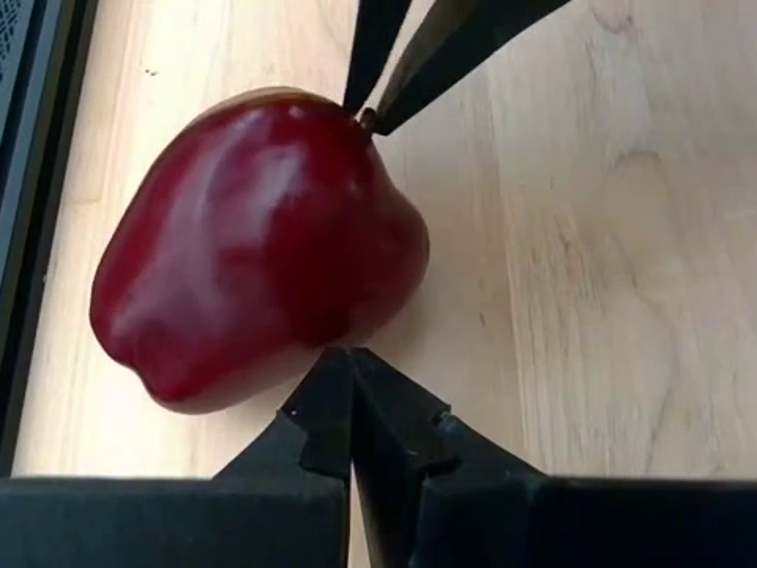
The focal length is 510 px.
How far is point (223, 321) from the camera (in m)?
0.11
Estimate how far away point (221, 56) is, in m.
0.20
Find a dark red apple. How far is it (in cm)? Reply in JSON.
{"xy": [264, 259], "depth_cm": 10.8}
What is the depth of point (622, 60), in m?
0.16
